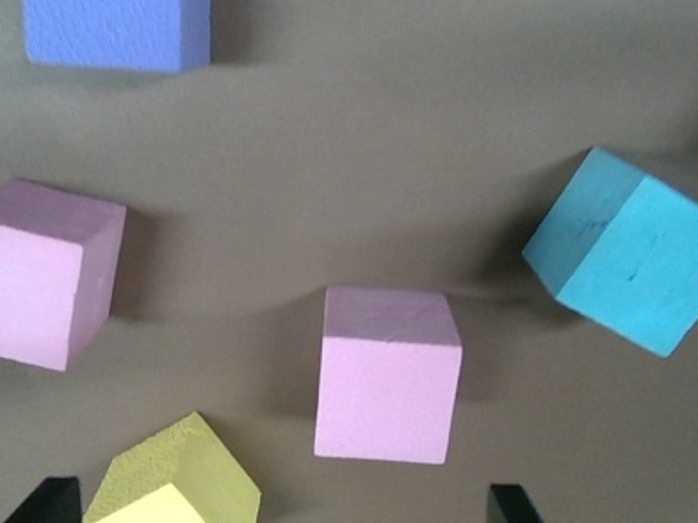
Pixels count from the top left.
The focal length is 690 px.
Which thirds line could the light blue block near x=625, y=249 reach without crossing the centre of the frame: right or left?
right

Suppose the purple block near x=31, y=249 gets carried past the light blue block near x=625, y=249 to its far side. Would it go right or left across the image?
right

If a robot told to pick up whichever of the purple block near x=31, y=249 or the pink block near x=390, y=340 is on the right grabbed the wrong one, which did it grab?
the purple block

